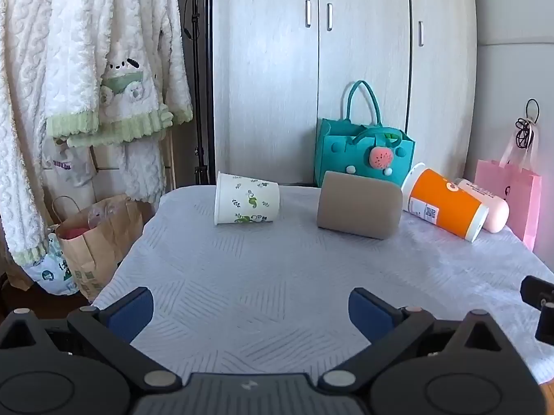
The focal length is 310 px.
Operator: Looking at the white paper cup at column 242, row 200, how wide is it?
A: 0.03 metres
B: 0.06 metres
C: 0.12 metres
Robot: B
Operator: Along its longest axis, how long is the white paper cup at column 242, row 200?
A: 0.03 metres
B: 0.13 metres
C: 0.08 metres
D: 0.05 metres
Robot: C
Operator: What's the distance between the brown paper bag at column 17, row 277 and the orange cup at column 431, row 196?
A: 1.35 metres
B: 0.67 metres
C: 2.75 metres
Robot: A
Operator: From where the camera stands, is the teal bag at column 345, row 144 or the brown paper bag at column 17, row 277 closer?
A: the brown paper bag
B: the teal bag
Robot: B
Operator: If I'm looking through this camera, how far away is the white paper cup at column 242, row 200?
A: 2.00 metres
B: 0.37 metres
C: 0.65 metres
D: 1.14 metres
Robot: B
